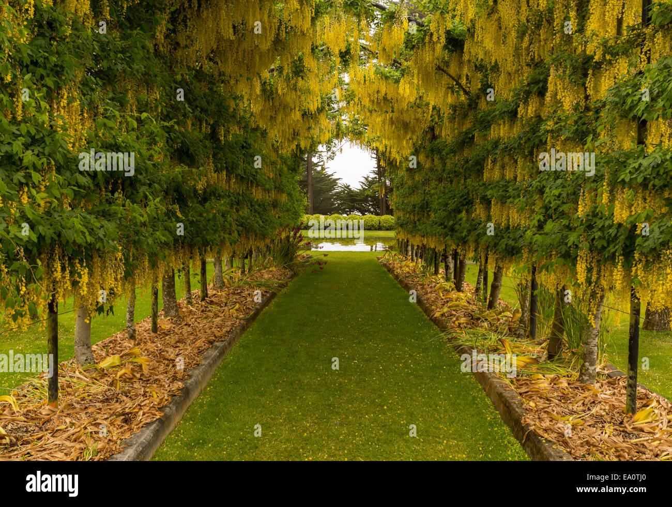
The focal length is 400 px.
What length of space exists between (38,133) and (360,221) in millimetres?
32603

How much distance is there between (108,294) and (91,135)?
4.52ft

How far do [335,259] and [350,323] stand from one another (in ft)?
39.8

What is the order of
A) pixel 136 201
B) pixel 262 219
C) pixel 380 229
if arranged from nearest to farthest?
pixel 136 201
pixel 262 219
pixel 380 229

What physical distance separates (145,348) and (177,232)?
70.8 inches

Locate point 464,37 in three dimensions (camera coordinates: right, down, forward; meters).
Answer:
(2.08, -3.47, 6.49)

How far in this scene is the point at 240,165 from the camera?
21.4 feet

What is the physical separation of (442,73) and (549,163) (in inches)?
150

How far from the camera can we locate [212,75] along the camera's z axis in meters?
5.75

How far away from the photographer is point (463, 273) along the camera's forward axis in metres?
8.90

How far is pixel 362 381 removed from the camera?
5008 mm

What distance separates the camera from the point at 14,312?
2.39m

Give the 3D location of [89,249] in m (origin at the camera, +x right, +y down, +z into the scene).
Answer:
(-1.76, -0.03, 2.87)

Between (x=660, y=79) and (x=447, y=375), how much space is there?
3.78 m

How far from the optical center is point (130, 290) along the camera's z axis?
3639 mm

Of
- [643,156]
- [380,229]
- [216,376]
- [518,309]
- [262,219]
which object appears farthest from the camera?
[380,229]

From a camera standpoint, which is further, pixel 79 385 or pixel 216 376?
pixel 216 376

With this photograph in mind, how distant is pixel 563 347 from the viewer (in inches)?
192

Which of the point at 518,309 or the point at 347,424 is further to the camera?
the point at 518,309

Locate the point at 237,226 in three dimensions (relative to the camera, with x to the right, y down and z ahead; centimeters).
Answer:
(-171, -47, 701)

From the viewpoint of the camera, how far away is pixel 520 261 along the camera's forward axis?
466cm

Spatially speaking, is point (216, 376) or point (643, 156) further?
point (216, 376)

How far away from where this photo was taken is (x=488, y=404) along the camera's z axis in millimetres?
4363
